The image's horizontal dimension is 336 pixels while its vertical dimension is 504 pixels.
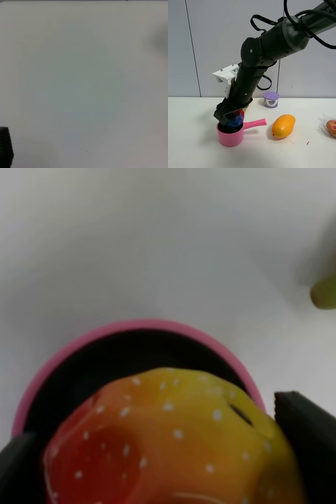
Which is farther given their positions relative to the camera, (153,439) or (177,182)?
(177,182)

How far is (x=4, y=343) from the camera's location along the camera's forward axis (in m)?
0.19

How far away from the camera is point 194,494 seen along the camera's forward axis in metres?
0.08

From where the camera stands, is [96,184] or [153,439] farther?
[96,184]

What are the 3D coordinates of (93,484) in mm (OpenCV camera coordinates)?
(-16, 32, 91)

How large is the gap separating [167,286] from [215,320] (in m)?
0.03

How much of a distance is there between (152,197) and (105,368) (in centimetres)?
8.2

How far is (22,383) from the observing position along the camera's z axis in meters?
0.19

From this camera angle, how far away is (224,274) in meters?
0.20

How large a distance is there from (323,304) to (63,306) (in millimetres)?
116

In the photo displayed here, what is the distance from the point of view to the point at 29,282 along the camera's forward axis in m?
0.19

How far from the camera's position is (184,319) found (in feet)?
0.64

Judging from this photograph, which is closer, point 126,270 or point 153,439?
point 153,439

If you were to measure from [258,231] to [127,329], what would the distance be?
0.08 m

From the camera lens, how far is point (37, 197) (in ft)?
0.63

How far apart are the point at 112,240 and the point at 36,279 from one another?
0.125 feet

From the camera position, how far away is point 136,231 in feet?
0.64

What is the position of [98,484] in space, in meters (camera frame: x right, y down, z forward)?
(-0.015, 0.031, 0.090)

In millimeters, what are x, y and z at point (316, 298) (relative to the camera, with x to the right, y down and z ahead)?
(66, -17, 187)

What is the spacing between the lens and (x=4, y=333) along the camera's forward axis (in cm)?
18.9

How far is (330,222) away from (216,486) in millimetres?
161
